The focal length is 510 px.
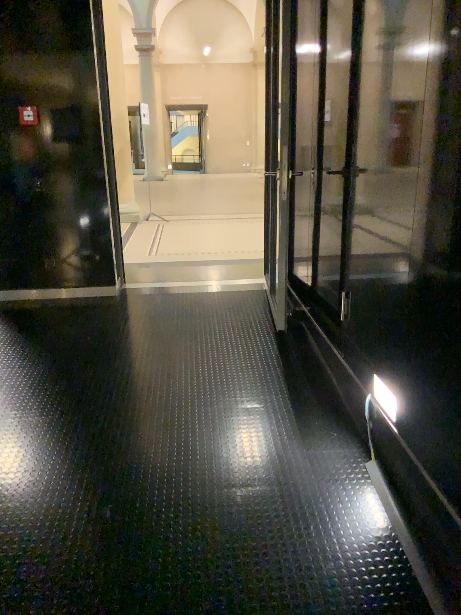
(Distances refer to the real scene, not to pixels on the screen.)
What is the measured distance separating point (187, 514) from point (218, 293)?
2.63 metres

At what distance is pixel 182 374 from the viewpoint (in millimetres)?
3055

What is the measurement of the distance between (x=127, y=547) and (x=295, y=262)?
2690mm

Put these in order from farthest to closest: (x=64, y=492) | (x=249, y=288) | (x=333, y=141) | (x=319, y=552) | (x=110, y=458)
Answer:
(x=249, y=288) → (x=333, y=141) → (x=110, y=458) → (x=64, y=492) → (x=319, y=552)

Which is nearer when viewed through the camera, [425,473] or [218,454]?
[425,473]

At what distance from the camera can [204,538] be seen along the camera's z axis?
1.90 metres

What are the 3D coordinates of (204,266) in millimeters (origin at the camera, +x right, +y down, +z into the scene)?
(-247, -331, 4949)

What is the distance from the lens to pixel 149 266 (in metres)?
4.96

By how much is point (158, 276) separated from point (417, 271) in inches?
127

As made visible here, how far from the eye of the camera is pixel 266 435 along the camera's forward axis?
249 centimetres

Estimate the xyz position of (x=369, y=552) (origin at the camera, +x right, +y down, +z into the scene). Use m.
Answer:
(0.50, 0.90, 1.83)

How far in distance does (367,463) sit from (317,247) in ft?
6.36

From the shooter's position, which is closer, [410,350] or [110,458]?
[410,350]

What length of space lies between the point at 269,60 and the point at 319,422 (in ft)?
8.26

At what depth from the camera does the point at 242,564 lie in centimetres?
178

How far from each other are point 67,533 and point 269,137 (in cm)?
286

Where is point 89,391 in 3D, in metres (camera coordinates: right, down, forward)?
(-0.80, 0.52, 2.91)

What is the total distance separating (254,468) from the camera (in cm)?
226

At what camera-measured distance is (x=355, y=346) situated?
2.54 metres

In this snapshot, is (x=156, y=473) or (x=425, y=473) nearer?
(x=425, y=473)

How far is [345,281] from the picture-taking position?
8.78 feet

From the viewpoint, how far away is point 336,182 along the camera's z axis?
366cm

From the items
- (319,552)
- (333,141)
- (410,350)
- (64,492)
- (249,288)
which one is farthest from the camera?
(249,288)
